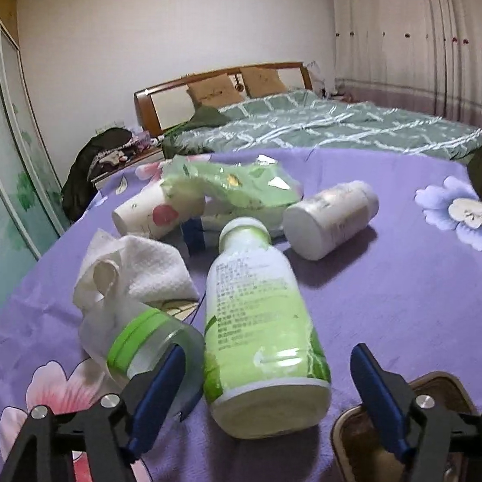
(1) If the brown plastic tray @ column 371, row 472 were knocked straight sideways toward the closer of the photo's left and right edges, which edge would it head for, right or left?
Solution: right
(2) Suppose the small white jar @ column 325, row 219 gets nudged to the left in the picture; would it end up more centred?
Solution: yes
